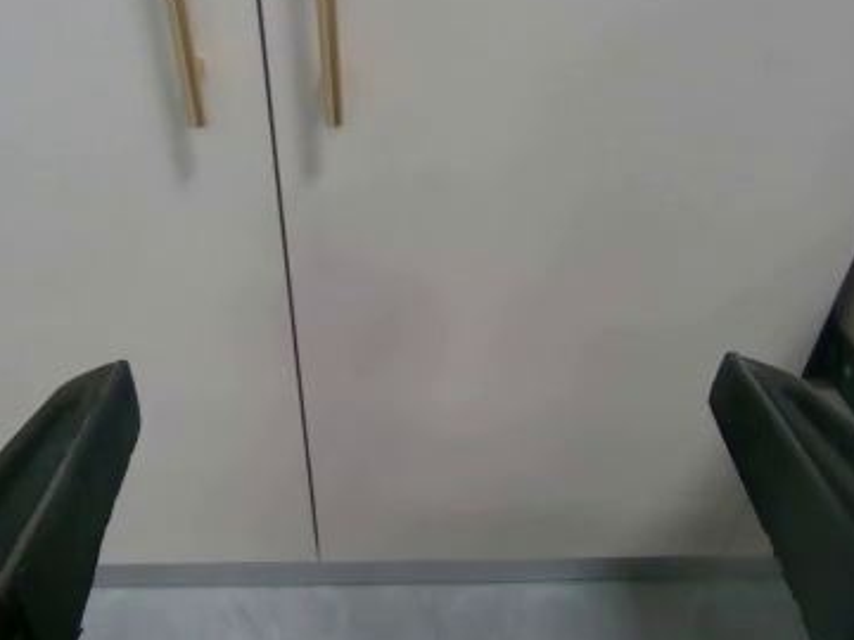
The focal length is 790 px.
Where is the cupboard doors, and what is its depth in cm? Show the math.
Position in the image: (402, 269)
Endpoints: (292, 271), (845, 271)
Size in pixels = 845 - 292 = 553 px
Actual size ~ 38.3 cm
Depth = focal length * actual size / size in pixels = 790 * 38.3 / 553 = 54.7 cm
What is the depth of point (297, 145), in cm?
47.3
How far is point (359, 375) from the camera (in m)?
0.598
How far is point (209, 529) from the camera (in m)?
0.721
